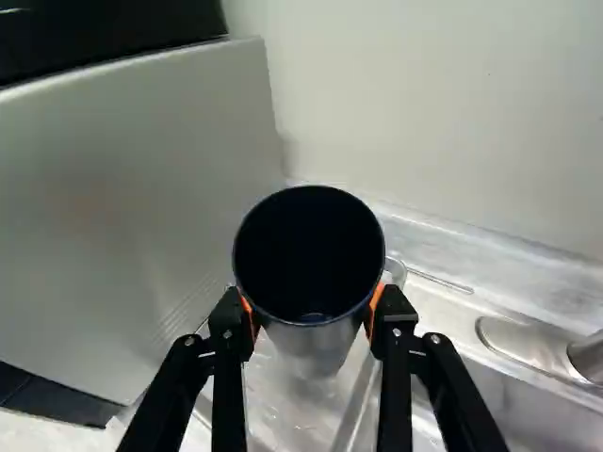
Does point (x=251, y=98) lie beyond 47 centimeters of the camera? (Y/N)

N.

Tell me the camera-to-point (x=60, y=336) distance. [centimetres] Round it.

Around 17 centimeters.

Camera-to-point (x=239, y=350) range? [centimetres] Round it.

Around 12 centimeters.

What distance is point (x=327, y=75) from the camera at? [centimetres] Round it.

Around 31 centimeters.

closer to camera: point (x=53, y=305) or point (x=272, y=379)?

Point (x=53, y=305).

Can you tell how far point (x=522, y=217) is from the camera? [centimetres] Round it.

Around 31 centimeters.

